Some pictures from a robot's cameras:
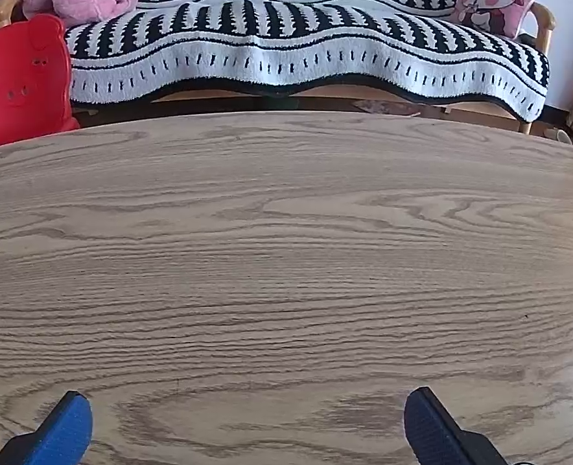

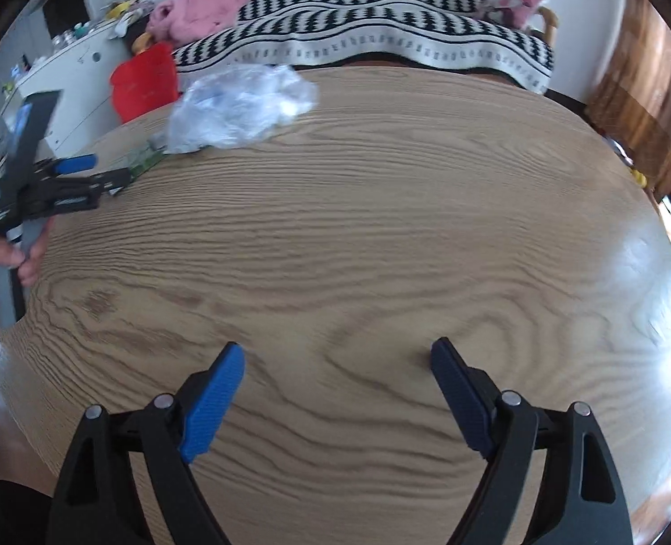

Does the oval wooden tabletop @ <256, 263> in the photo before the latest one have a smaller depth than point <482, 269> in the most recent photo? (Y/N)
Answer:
N.
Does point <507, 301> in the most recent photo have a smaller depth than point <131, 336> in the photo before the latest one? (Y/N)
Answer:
Y.
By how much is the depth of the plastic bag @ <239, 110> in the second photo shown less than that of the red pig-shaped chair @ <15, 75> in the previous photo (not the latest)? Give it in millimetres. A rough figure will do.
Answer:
603
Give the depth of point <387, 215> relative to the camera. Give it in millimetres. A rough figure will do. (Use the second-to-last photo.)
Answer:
321
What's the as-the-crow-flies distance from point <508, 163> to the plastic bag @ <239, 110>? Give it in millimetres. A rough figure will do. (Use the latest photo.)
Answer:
222
